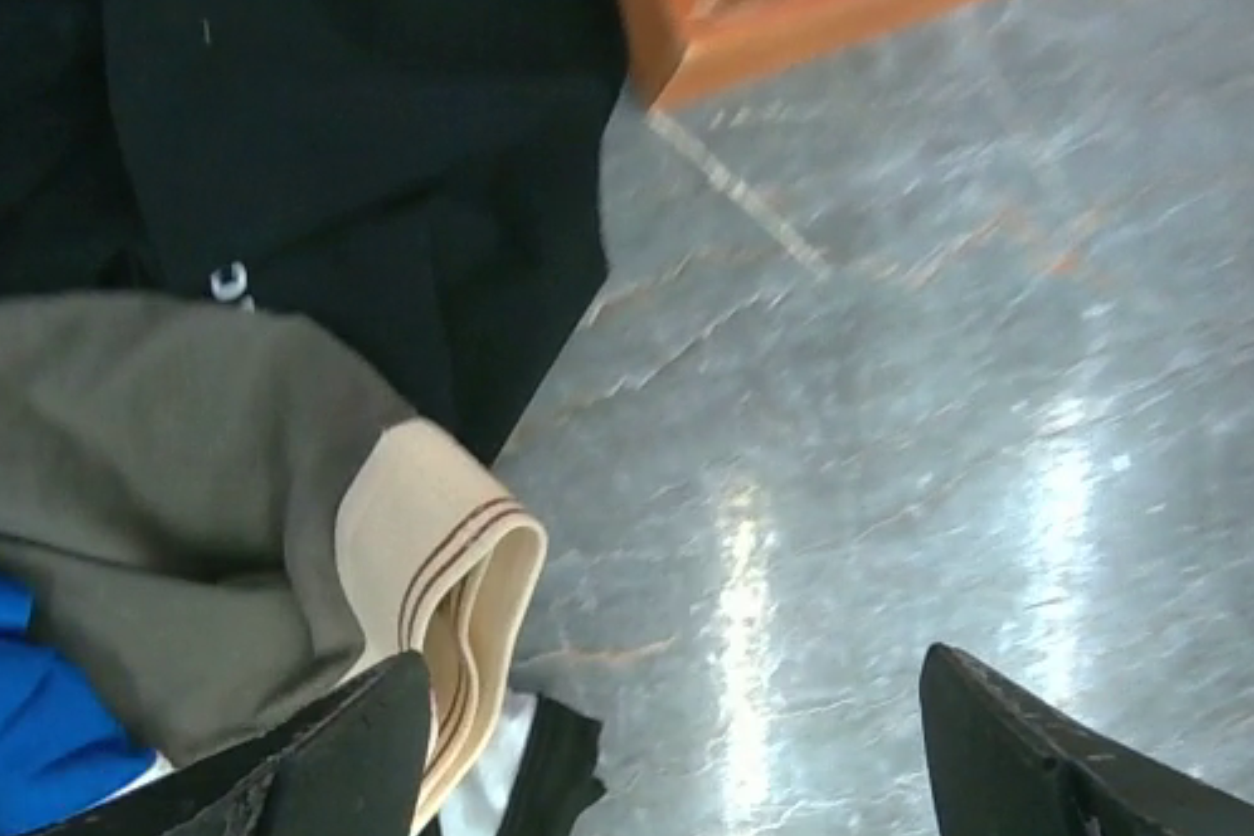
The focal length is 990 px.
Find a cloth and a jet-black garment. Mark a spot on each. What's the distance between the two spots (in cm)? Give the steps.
Cloth: at (230, 519), depth ≈ 23.1 cm
Jet-black garment: at (343, 132), depth ≈ 22.0 cm
Offset in the image plane ≈ 9.2 cm
Depth offset = 23.1 - 22.0 = 1.1 cm
Total distance = sqrt(offset in the image plane^2 + depth offset^2) = sqrt(9.2^2 + 1.1^2) = 9.3 cm
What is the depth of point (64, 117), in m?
0.21
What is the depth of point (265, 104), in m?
0.22
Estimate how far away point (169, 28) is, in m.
0.21
